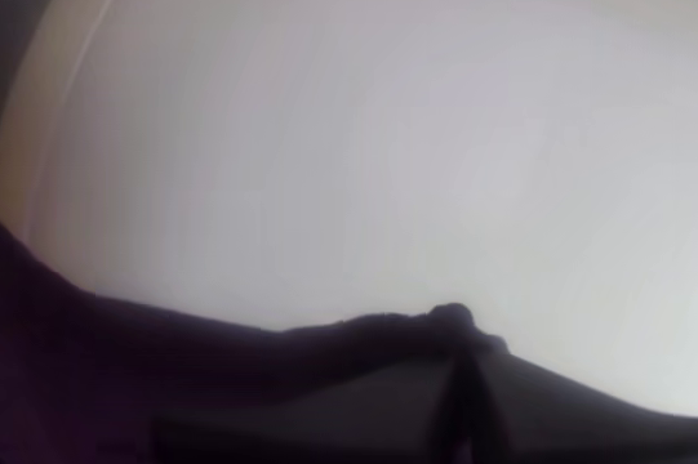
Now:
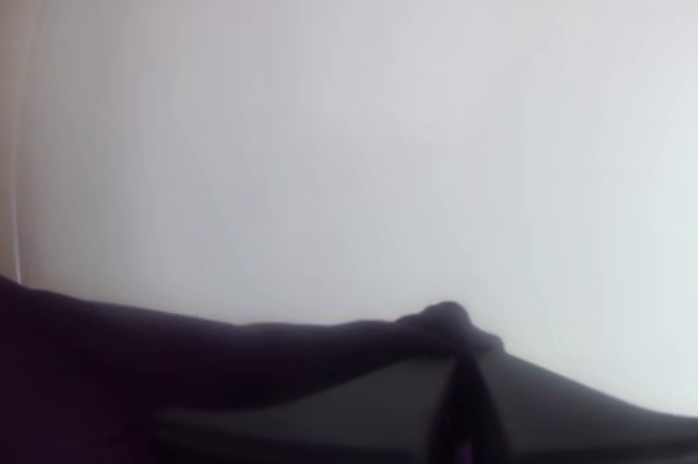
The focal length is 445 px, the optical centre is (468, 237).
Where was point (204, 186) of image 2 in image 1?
[231, 278]
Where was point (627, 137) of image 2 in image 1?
[686, 335]
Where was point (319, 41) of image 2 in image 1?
[386, 162]
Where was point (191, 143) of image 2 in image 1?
[227, 228]
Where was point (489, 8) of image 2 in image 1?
[576, 170]
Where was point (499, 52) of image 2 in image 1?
[577, 222]
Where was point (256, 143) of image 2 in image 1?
[295, 253]
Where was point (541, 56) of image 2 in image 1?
[619, 235]
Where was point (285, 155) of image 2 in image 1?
[325, 276]
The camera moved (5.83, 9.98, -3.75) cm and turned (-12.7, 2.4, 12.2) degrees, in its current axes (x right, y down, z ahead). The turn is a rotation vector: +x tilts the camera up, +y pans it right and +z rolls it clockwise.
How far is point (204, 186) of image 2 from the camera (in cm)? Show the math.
In image 1: (231, 278)
Lens distortion: too large to triangulate
Depth by eye ~ 68.2 cm
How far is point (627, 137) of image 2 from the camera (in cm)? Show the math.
In image 1: (686, 335)
Lens distortion: too large to triangulate
Depth by eye ~ 65.0 cm
